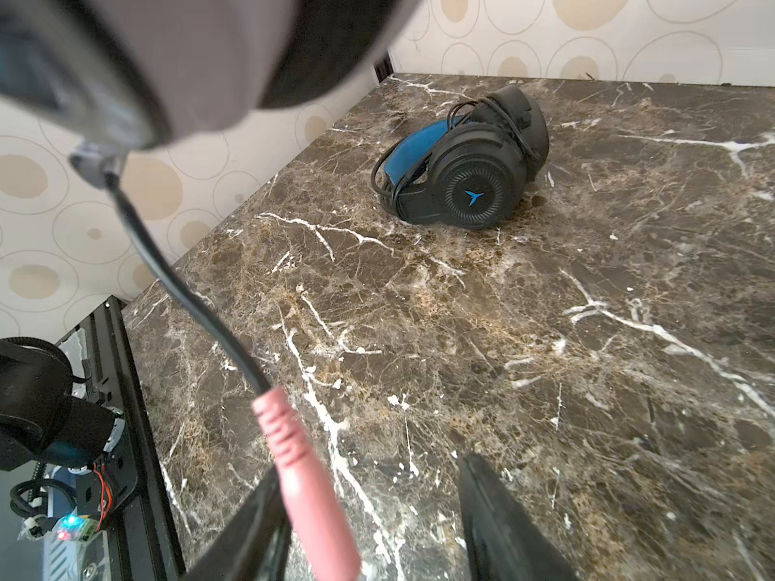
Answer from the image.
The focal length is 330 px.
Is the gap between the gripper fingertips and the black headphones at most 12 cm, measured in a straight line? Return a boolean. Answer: False
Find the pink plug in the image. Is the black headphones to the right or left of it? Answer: Right
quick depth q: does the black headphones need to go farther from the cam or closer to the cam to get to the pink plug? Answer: Closer
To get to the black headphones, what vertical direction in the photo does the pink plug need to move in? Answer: Up
